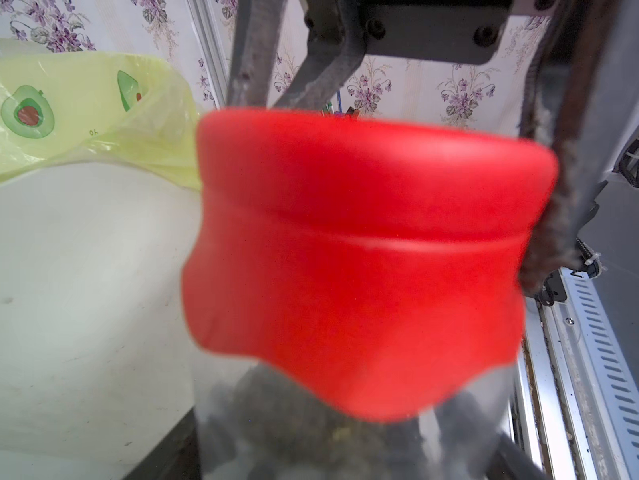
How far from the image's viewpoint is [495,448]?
0.063 metres

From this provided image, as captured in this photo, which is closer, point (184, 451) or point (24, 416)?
point (184, 451)

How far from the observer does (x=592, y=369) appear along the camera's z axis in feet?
1.031

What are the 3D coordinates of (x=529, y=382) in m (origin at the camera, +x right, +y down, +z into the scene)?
(0.263, 0.166, 0.320)

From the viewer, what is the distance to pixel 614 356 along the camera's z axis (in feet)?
1.055

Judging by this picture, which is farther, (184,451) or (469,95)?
(469,95)

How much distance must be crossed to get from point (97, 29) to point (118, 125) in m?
0.583

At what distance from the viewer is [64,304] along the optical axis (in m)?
0.141

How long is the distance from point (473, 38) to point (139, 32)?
73.7cm

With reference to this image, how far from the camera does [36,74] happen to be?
25.6 centimetres

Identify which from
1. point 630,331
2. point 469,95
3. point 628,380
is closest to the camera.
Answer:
point 628,380

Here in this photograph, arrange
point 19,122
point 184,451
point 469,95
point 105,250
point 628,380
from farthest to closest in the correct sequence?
point 469,95 > point 628,380 > point 19,122 > point 105,250 > point 184,451

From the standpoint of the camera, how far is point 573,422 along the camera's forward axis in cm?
28.6

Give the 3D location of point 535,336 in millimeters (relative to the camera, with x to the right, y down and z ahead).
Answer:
(298, 124, 352)

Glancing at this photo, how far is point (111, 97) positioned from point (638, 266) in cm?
74.8

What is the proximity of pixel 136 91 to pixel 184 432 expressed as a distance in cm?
29.0

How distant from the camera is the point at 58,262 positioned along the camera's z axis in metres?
0.131

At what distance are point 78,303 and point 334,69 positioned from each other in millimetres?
164

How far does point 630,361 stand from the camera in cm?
31.7

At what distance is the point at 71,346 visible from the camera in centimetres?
15.4

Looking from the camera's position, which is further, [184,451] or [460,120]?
[460,120]

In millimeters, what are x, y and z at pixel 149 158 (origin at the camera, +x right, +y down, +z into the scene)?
(-91, -41, 151)

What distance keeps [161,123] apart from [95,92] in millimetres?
174
